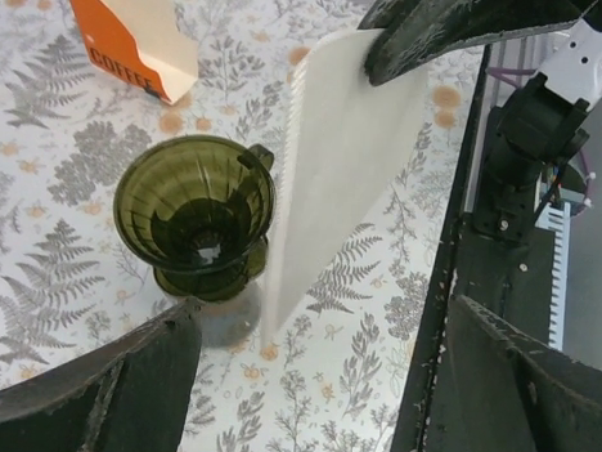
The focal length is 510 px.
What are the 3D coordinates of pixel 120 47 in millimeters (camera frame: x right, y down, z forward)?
(-209, -207, 602)

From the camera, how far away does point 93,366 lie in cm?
9.6

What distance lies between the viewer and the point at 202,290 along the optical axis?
375 mm

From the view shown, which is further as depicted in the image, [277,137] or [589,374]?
[277,137]

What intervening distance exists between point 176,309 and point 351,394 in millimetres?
382

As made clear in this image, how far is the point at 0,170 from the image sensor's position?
0.585 meters

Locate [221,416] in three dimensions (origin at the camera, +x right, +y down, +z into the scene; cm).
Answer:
(-7.4, 17.8, 46.8)

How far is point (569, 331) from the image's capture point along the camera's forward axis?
0.522 metres

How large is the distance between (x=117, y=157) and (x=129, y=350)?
540 millimetres

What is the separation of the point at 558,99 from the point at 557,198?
164 mm

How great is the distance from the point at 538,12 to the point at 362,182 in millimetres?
70

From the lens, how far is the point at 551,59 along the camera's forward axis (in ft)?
1.575

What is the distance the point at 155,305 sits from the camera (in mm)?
517

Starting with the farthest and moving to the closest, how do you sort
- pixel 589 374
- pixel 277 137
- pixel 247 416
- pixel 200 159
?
pixel 277 137
pixel 247 416
pixel 200 159
pixel 589 374

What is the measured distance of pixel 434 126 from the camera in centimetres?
65.2

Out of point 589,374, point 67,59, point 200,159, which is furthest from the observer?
point 67,59

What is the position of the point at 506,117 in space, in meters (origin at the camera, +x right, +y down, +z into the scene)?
(0.215, -0.113, 0.519)

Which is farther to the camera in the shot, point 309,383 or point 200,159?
point 309,383

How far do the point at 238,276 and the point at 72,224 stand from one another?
0.266m

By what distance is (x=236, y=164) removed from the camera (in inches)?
14.51

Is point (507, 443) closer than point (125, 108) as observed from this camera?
Yes

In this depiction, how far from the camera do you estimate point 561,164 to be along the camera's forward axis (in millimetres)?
511

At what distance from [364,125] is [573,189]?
57.7cm
